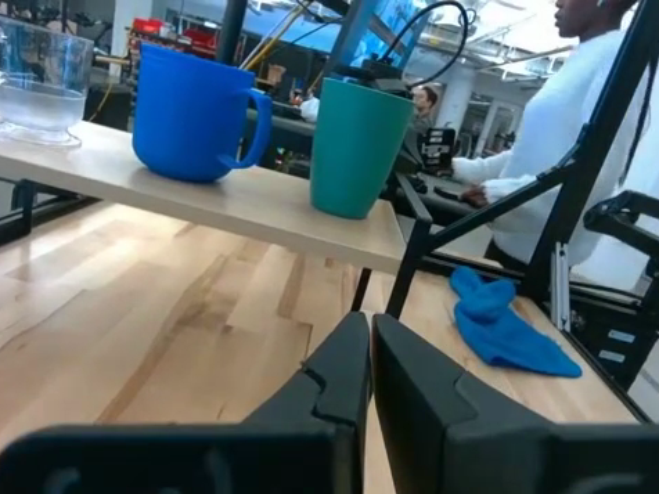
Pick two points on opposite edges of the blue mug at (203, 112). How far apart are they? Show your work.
Real size ≈ 9.5 cm
Edges: (196, 182), (209, 61)
Size in the image = √((209 - 196)² + (182 - 61)²) = 122 px
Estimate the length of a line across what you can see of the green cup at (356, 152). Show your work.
Real size ≈ 6.9 cm
Edges: (313, 140), (393, 163)
Size in the image = √((393 - 313)² + (163 - 140)²) = 83 px
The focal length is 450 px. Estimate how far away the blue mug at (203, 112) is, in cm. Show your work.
Depth = focal length × real size / size in the image = 450 × 9.5 / 122 = 35.0 cm
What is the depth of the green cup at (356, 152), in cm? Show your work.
Depth = focal length × real size / size in the image = 450 × 6.9 / 83 = 37.4 cm
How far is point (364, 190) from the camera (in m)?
0.38
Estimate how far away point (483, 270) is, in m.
1.11
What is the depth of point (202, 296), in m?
0.57
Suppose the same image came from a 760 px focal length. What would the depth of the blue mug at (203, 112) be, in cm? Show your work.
Depth = focal length × real size / size in the image = 760 × 9.5 / 122 = 59.2 cm
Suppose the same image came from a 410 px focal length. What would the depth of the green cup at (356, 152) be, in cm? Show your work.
Depth = focal length × real size / size in the image = 410 × 6.9 / 83 = 34.1 cm
